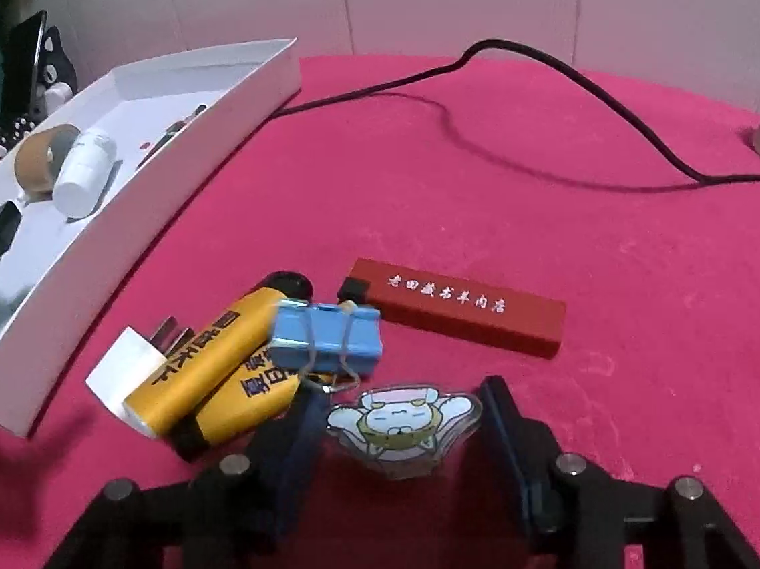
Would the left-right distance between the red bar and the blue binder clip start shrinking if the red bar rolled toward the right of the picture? No.
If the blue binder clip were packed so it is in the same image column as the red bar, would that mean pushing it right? Yes.
